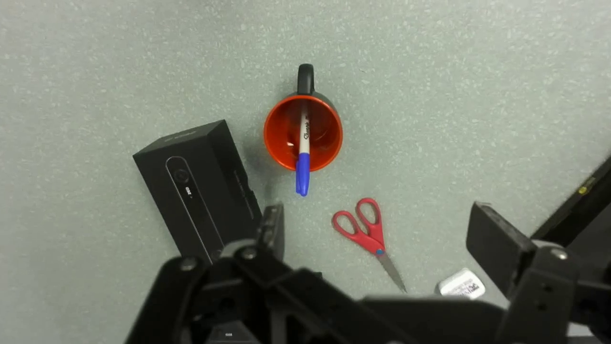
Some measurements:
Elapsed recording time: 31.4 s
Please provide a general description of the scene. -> Several items rest on a speckled, pale grey-green surface viewed from above, including a mug holding a marker, a pair of scissors, a dark box and a small white object. Dark gripper parts extend into the lower portion of the view, and another dark object is partly visible at the right edge.
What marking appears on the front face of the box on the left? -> The box shows a picture of a slim, rounded bar-shaped device with a circular lens near one end.
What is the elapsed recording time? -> The elapsed recording time is 31.4 seconds.
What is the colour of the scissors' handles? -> Red
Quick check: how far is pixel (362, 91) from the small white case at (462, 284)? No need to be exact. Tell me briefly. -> About 33 centimetres apart.
